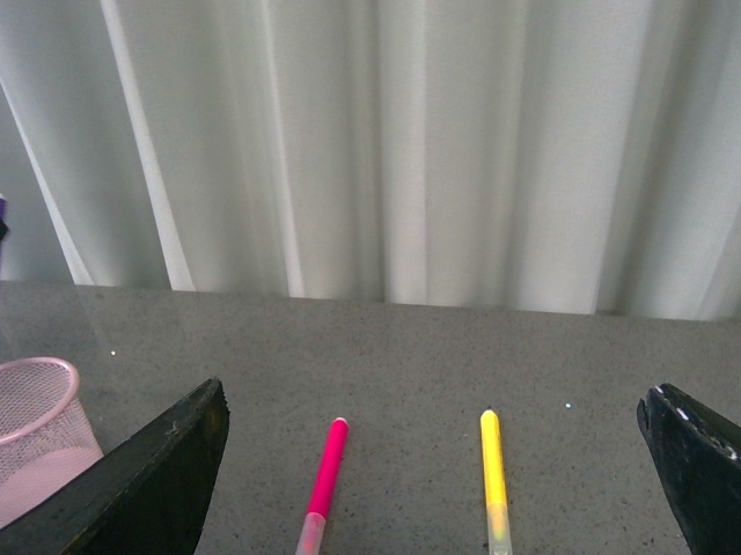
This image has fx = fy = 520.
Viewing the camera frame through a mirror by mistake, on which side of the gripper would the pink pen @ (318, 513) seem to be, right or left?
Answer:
right
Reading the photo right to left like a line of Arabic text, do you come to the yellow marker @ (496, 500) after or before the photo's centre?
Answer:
before
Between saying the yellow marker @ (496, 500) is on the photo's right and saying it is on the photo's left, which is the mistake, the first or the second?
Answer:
the second
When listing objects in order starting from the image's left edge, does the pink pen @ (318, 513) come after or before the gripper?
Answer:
before
